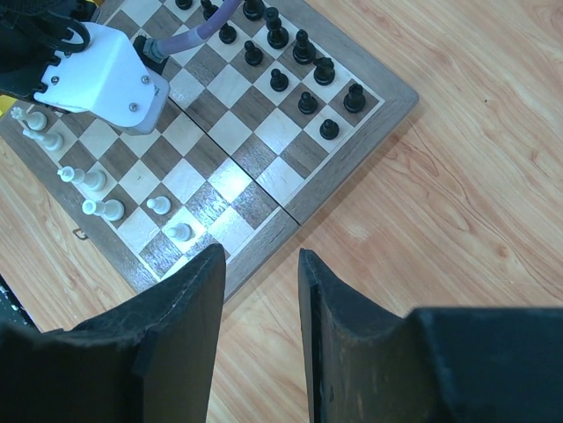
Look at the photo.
(1) Work out whether the spot at pixel column 258, row 113 or the spot at pixel column 190, row 317 is the more distant one.
Solution: The spot at pixel column 258, row 113
(2) The spot at pixel column 487, row 173 is how far from the camera? Report lengths in cm.
Solution: 31.7 centimetres
(3) Could you estimate how far the spot at pixel column 314, row 189 is from the camera? Report lengths in cm.
Solution: 31.2 centimetres
(4) I want to know how far the spot at pixel column 253, row 243 is from the camera. Report lengths in cm.
Solution: 31.5 centimetres
(5) Based on this photo, what's the distance between the spot at pixel column 314, row 189 and the spot at pixel column 494, row 283? Report lengths in cm.
Solution: 16.5 centimetres
(6) Camera distance of the spot at pixel column 371, row 36? Report lengths in cm.
Solution: 34.2 centimetres
(7) Give the depth of the spot at pixel column 494, row 283 relative to the camera. Report lengths in cm.
Solution: 30.8 centimetres
